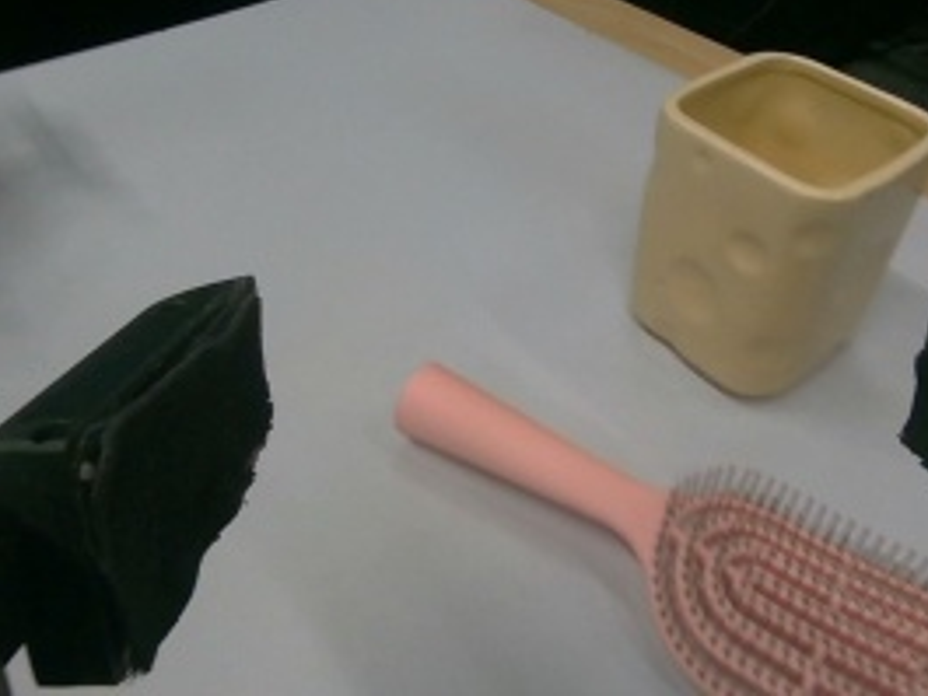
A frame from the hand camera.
Q: distance camera the cup
Tell me briefly.
A: Roughly 256 mm.
Q: To grasp the cup, what opening width is needed? Tell me briefly.
A: Approximately 100 mm.
Q: What's the depth of the hairbrush in this frame? Tell me briefly.
A: Depth: 254 mm.
Q: Length of the straight line joining the cup at (782, 218) and the hairbrush at (716, 540)? Tell me briefly.
A: It's about 110 mm.
